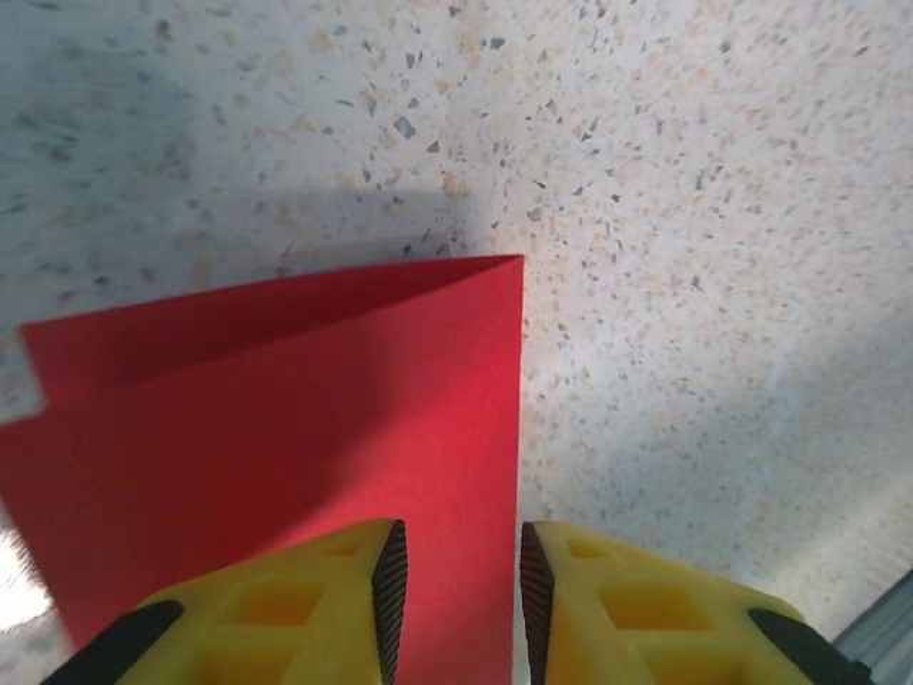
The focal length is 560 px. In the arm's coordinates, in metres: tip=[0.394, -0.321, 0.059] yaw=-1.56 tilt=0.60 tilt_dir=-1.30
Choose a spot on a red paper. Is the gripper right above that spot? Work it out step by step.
Red paper: at (271, 427)
Spot straight below the gripper: (380, 460)
Error right in the picture ≈ -0.023 m
Error up in the picture ≈ 0.016 m
Picture right, in the arm's axes = (cos(yaw), sin(yaw)) = (cos(-1.56), sin(-1.56)) = (0.011, -1.000)
Picture up, in the arm's axes = (-sin(yaw), cos(yaw)) = (1.000, 0.011)
Move = error right × picture right + error up × picture up = -0.023 × (0.011, -1.000) + 0.016 × (1.000, 0.011) = (0.016, 0.023) m
Target = tip + move = (0.394, -0.321) + (0.016, 0.023) = (0.410, -0.298) m
Length of the move = √(0.016² + 0.023²) = 0.028 m
Lined up (within 0.02 m)? 0.028 ≥ 0.02, so no
